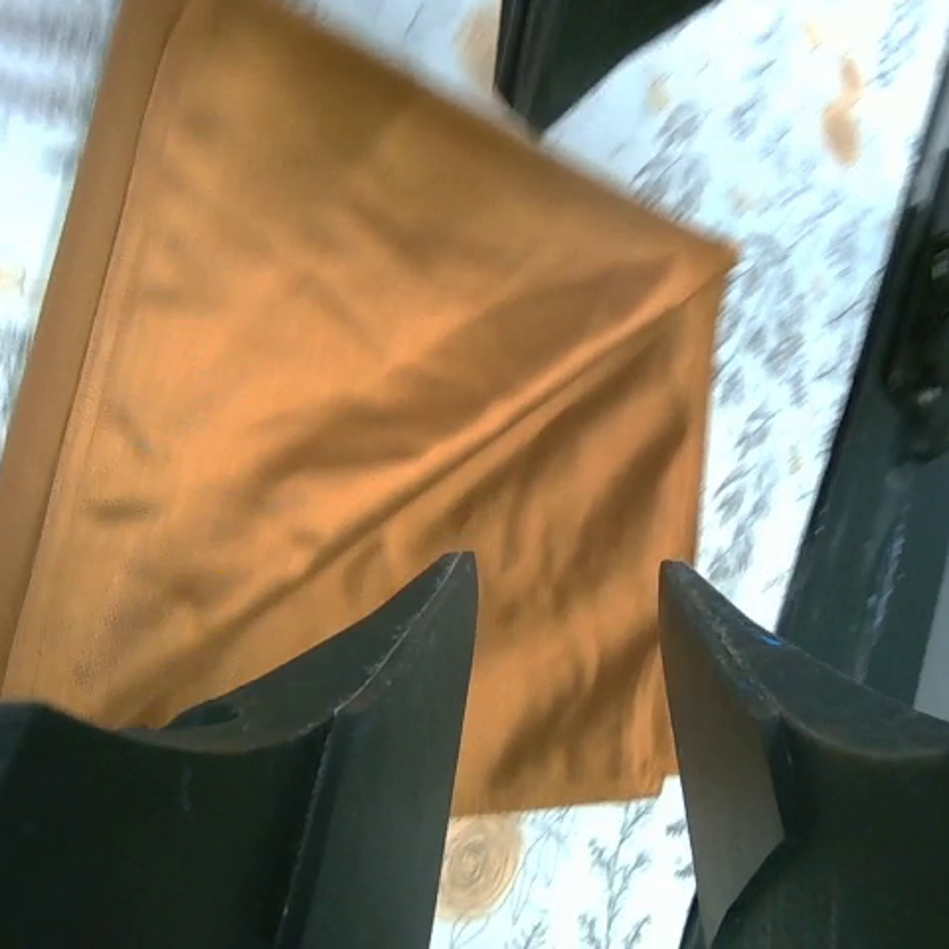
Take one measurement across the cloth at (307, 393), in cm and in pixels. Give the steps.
True size ≈ 23.8 cm
Edges: (38, 331), (698, 483)
Size in the image = √((698 − 38)² + (483 − 331)²) = 677 px
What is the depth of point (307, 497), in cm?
23.4
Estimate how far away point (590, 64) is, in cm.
18.9
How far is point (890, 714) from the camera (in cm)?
7.6
